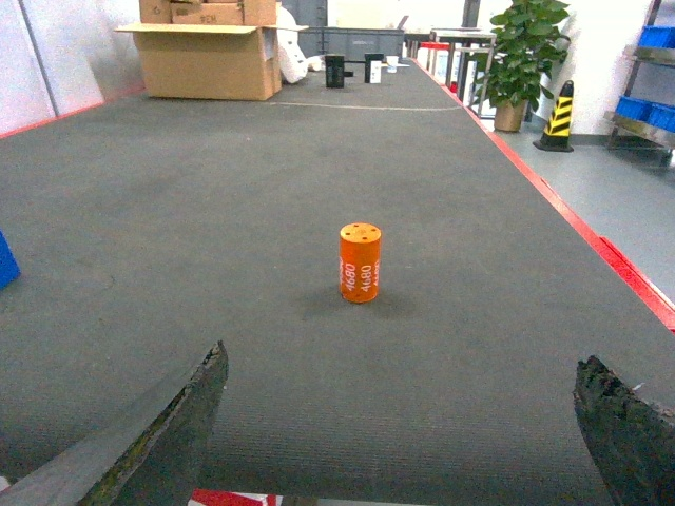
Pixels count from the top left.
tool tip to the orange cap along axis	33.4 centimeters
